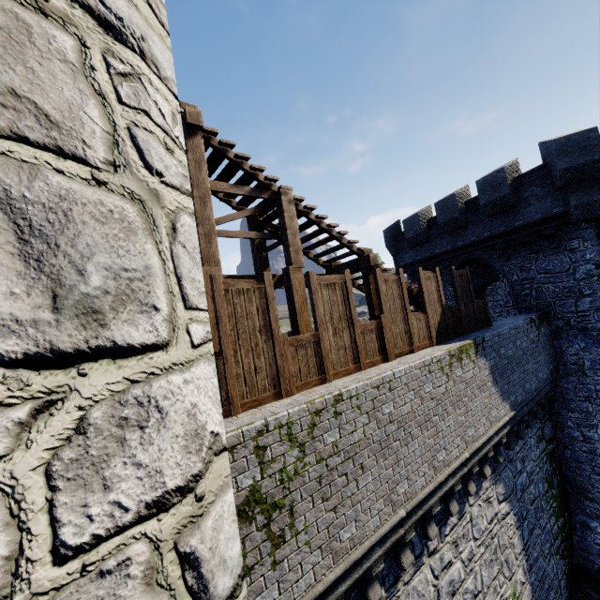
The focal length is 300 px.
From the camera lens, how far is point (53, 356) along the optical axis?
1038 mm

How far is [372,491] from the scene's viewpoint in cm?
522

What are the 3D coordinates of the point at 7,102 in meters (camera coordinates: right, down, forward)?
(-1.03, -0.70, 1.06)

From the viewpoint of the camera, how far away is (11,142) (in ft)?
3.43

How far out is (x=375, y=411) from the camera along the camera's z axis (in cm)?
557

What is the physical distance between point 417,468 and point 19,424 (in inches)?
267

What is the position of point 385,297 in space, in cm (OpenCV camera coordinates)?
(210, -6, 733)

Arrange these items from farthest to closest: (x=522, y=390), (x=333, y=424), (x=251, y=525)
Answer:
(x=522, y=390) > (x=333, y=424) > (x=251, y=525)

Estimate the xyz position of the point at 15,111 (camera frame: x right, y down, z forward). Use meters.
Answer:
(-1.02, -0.67, 1.07)

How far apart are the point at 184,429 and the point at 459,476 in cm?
796

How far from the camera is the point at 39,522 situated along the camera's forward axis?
0.94 metres

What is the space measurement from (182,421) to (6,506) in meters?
0.58

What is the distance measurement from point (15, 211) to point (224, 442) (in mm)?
1358

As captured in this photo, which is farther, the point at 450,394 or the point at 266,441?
the point at 450,394

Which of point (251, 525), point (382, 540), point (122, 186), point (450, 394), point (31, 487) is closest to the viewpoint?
point (31, 487)

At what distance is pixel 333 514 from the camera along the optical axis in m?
4.65

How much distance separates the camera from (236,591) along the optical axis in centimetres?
151

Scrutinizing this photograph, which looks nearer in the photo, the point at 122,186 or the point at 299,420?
the point at 122,186

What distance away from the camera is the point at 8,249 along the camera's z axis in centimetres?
99

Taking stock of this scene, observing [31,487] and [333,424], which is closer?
[31,487]

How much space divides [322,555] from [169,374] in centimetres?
471

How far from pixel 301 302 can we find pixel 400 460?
3704 millimetres

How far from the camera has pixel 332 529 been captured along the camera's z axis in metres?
4.60
